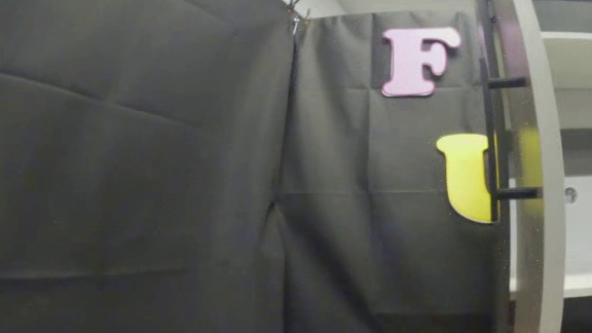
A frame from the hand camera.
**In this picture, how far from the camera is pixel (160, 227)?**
0.699 meters.

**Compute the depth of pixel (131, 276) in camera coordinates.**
0.605 meters.

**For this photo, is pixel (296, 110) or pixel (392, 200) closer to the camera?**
Pixel (392, 200).

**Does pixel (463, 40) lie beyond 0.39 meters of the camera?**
Yes.

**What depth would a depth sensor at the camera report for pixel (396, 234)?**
0.851 meters.

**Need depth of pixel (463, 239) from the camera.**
0.760 meters.

